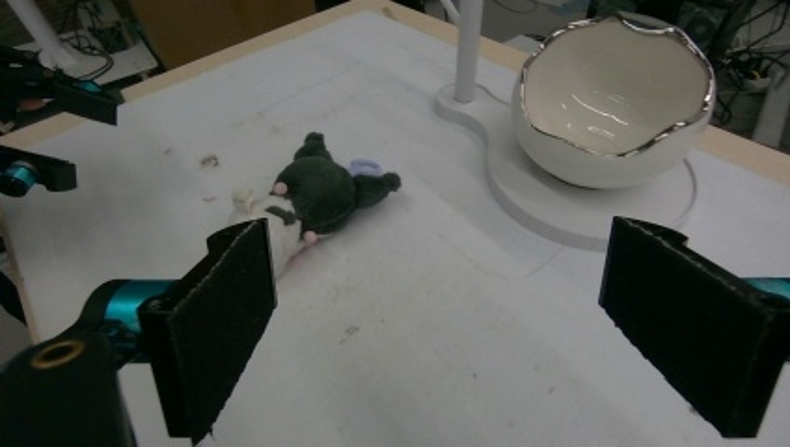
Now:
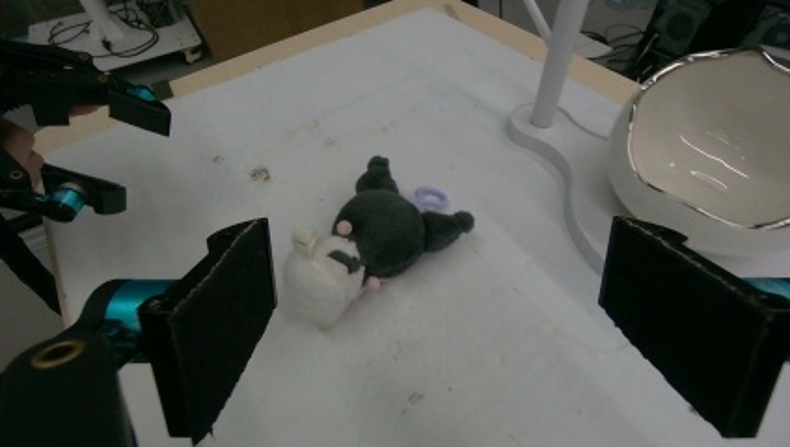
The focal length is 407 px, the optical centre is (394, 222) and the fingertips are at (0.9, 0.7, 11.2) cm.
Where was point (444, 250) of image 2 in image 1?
[375, 207]
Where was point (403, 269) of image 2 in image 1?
[338, 224]
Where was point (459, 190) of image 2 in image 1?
[391, 161]
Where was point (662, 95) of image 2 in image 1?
[551, 60]
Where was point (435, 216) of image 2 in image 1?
[365, 178]
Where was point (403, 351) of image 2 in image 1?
[341, 294]
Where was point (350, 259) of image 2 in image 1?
[286, 213]
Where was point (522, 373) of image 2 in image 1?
[446, 302]
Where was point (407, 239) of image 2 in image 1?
[338, 195]
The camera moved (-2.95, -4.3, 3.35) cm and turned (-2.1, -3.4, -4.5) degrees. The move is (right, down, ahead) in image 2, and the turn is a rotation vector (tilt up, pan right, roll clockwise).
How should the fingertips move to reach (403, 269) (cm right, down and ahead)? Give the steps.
In image 1: (338, 224)
Lens distortion: small
With the camera's turn undone = (338, 224) rotated by (2.1, 3.4, 4.5) degrees = (363, 206)
Shift in y = 206 - 269 = -63 px
Pixels from centre = 206 - 222 = -16 px
Depth = (focal length × move down - pixels from centre × move ahead) / shift = (407 × (-4.3) - (-16) × 3.35) / (-63) = (-1750.1 - (-53.6)) / (-63) = -1696.5 / (-63) = 26.9 cm
Right of the camera = (x - centre x) × depth / focal length = (403 - 394) × 26.9 / 407 = 0.6 cm
Down from the camera = (y - centre y) × depth / focal length = (269 - 222) × 26.9 / 407 = 3.1 cm
Offset = (right, down, depth) - fingertips = (0.6, 3.1, 26.9) - (0.9, 0.7, 11.2) = (-0.3, 2.4, 15.7) cm
Between the fingers? no
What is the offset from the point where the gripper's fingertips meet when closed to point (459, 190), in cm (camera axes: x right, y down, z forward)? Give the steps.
In image 1: (391, 161)
Lens distortion: small
With the camera's turn undone = (391, 161) rotated by (2.1, 3.4, 4.5) degrees = (421, 146)
Shift in y = 146 - 190 = -44 px
Pixels from centre = 146 - 222 = -76 px
Depth = (focal length × move down - pixels from centre × move ahead) / shift = (407 × (-4.3) - (-76) × 3.35) / (-44) = (-1750.1 - (-254.6)) / (-44) = -1495.5 / (-44) = 34.0 cm
Right of the camera = (x - centre x) × depth / focal length = (459 - 394) × 34.0 / 407 = 5.4 cm
Down from the camera = (y - centre y) × depth / focal length = (190 - 222) × 34.0 / 407 = -2.7 cm
Offset = (right, down, depth) - fingertips = (5.4, -2.7, 34.0) - (0.9, 0.7, 11.2) = (4.5, -3.4, 22.8) cm
Between the fingers? no
